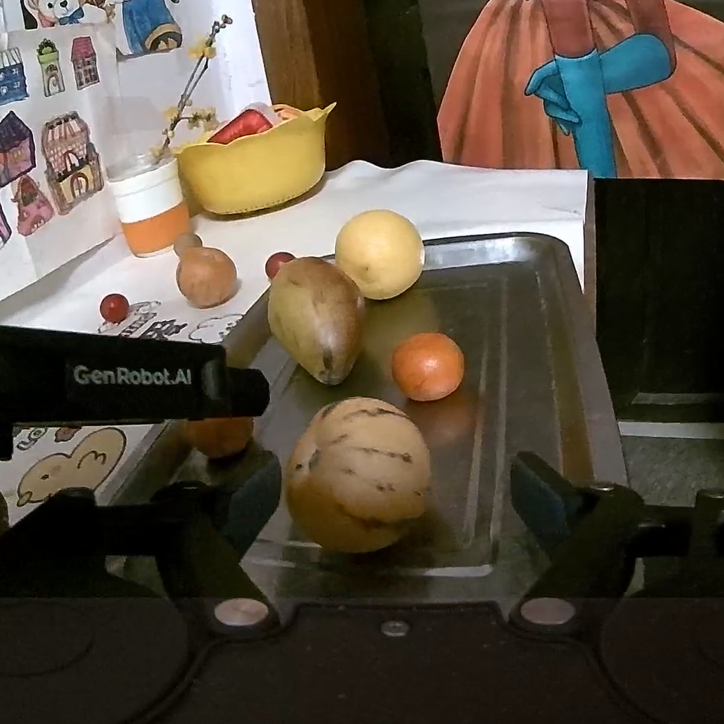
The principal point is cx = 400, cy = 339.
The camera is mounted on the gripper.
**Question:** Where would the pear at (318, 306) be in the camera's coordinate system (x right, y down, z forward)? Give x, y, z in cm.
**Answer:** (-3.8, -1.4, 25.4)

